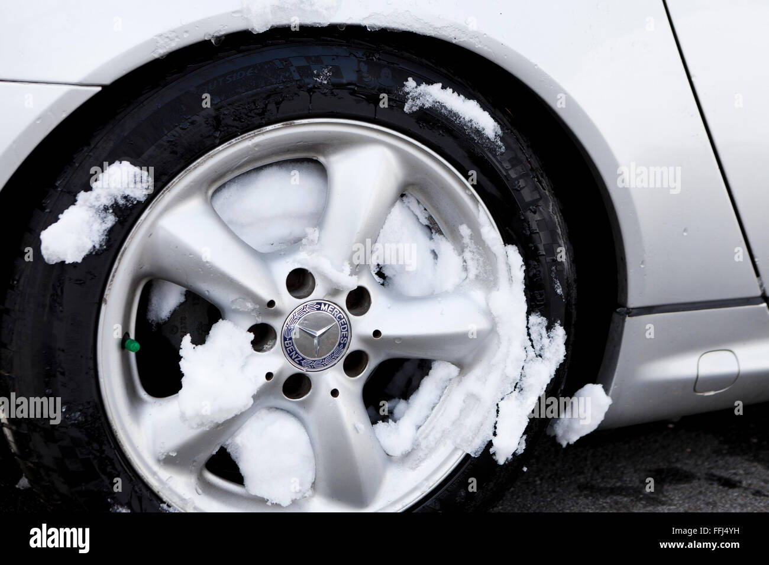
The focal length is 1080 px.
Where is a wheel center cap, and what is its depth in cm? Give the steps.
Pixel: (315, 335)
Edges: (293, 364), (338, 306)
Apparent span = sqrt((338 - 293)^2 + (364 - 306)^2) = 73 px
True span ≈ 7.5 cm
Depth = focal length * true span / apparent span = 1080 * 7.5 / 73 = 111.0 cm
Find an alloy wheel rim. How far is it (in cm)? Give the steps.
Pixel: (266, 288)
Edges: (177, 506), (407, 137)
Apparent span = sqrt((407 - 177)^2 + (506 - 137)^2) = 435 px
True span ≈ 44.8 cm
Depth = focal length * true span / apparent span = 1080 * 44.8 / 435 = 111.2 cm
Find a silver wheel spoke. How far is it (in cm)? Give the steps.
Pixel: (209, 260)
Edges: (160, 220), (264, 304)
Apparent span = sqrt((264 - 160)^2 + (304 - 220)^2) = 134 px
True span ≈ 13.3 cm
Depth = focal length * true span / apparent span = 1080 * 13.3 / 134 = 107.2 cm
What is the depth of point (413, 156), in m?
1.119
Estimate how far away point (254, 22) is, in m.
1.024
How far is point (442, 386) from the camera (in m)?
1.227
